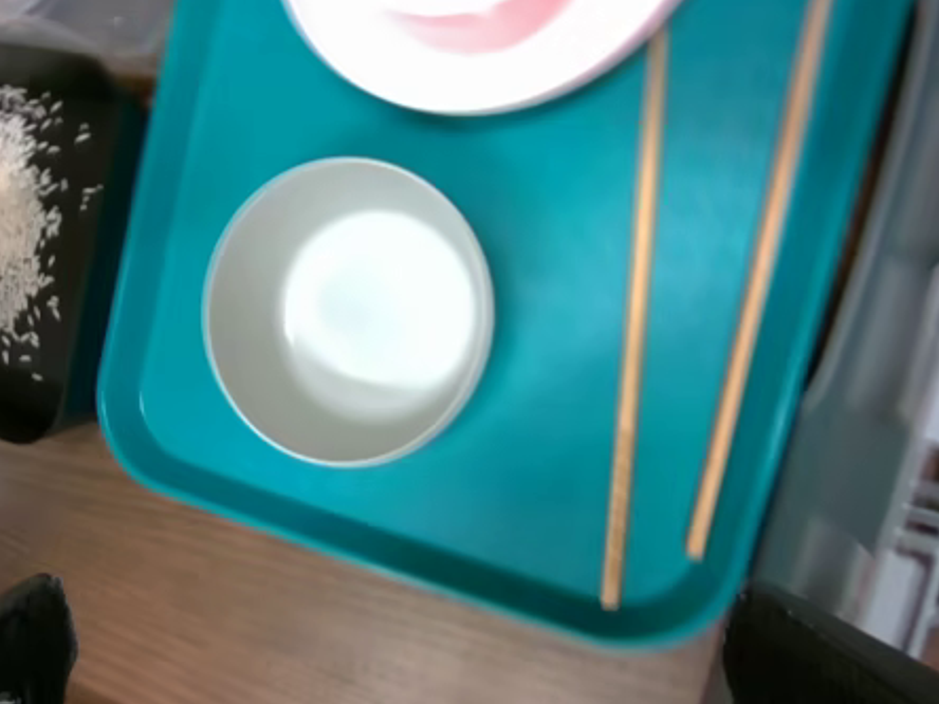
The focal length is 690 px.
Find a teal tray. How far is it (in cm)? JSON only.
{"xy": [254, 91], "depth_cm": 33.2}
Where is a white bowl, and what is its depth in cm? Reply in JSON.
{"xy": [350, 309], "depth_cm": 31.4}
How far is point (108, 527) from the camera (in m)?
0.365
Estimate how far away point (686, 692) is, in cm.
28.0
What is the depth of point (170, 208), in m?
0.345
